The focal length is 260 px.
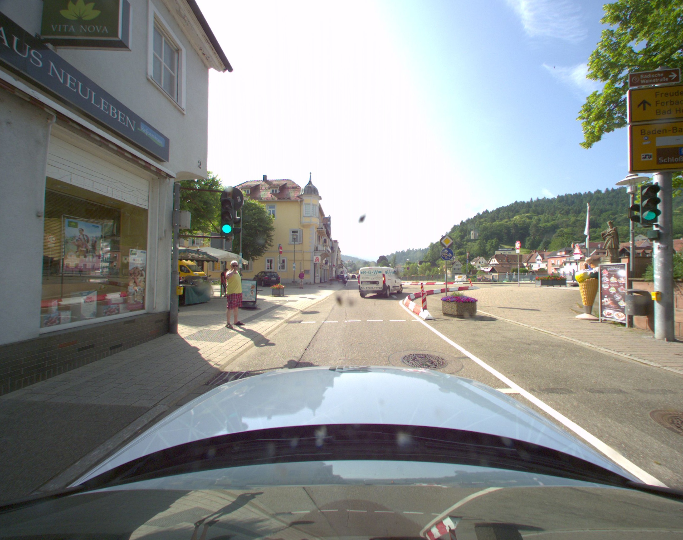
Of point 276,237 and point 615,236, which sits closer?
point 615,236

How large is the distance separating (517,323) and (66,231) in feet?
34.3

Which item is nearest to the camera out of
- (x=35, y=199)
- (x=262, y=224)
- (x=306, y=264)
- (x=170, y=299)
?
(x=35, y=199)

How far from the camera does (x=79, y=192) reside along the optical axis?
435 centimetres

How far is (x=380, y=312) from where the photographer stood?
31.3 ft

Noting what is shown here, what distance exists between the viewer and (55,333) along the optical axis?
144 inches

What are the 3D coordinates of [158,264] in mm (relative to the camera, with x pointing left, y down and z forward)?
(4108, -80, 5595)

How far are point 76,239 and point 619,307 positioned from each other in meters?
12.5

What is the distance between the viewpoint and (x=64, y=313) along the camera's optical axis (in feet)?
12.9

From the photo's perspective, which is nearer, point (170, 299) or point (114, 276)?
point (170, 299)

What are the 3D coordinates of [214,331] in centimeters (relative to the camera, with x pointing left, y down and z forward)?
(323, 153, 627)

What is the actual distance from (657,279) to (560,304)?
5155 millimetres

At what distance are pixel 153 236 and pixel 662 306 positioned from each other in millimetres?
11330

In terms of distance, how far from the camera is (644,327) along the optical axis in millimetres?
6459

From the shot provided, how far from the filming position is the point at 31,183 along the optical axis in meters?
3.30

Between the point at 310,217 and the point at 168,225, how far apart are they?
26.1m

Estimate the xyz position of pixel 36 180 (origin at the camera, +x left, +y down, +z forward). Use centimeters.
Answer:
(406, -113, 335)

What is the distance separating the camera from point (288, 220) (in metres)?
32.1

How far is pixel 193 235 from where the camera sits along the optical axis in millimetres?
6007

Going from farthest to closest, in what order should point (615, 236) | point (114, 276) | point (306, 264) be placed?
point (306, 264), point (615, 236), point (114, 276)

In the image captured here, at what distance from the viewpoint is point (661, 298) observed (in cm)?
575

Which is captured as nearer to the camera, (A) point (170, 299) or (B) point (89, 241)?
(B) point (89, 241)

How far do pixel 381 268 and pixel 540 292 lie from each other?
28.4ft
